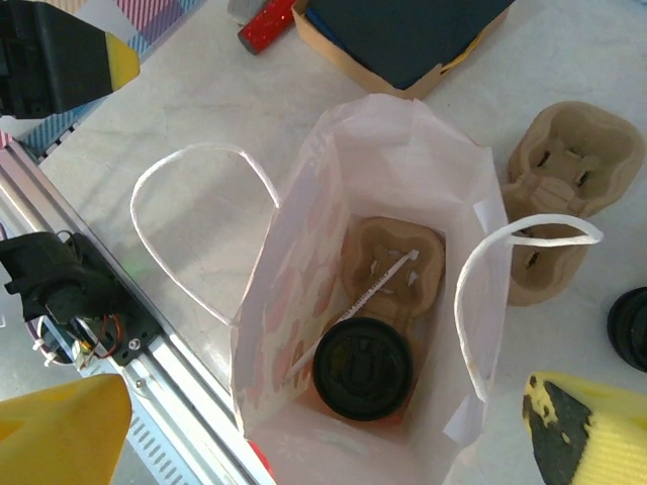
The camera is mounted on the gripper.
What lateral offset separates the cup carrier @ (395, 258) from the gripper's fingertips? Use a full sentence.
Compared with the fingertips, the cup carrier @ (395, 258) sits off to the side by 8.9 cm right.

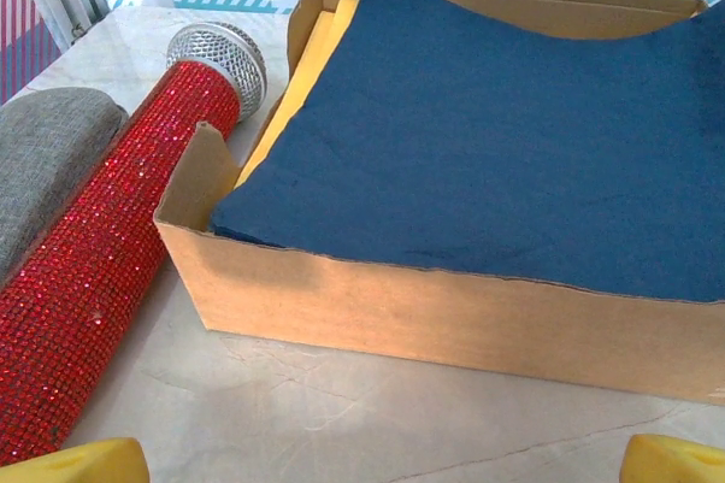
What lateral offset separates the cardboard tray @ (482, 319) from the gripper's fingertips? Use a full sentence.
Compared with the fingertips, the cardboard tray @ (482, 319) sits off to the side by 3.1 cm right.

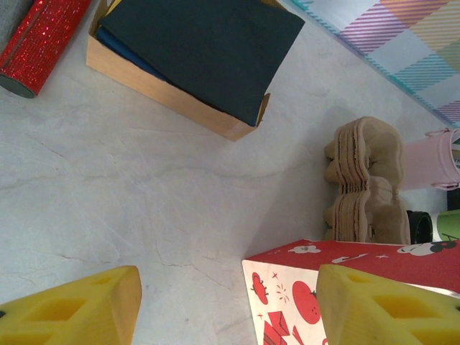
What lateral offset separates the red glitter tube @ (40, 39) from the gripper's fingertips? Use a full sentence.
Compared with the fingertips, the red glitter tube @ (40, 39) sits off to the side by 17.9 cm left.

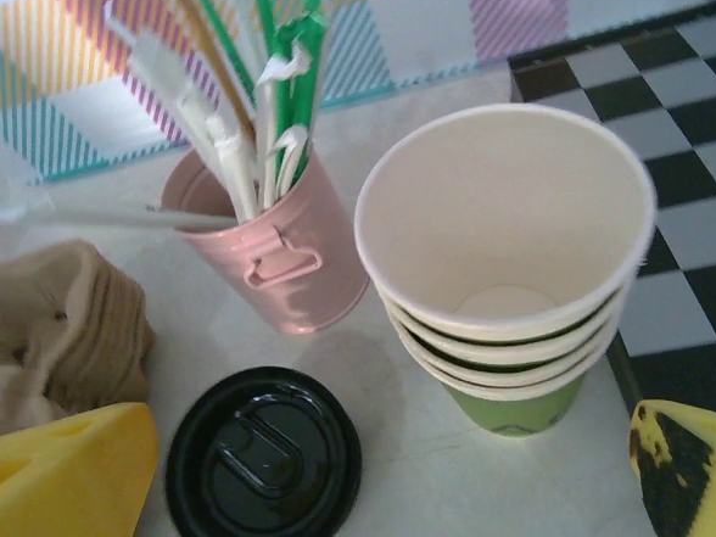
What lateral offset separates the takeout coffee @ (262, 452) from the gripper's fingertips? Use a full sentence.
Compared with the fingertips, the takeout coffee @ (262, 452) sits off to the side by 6.4 cm left.

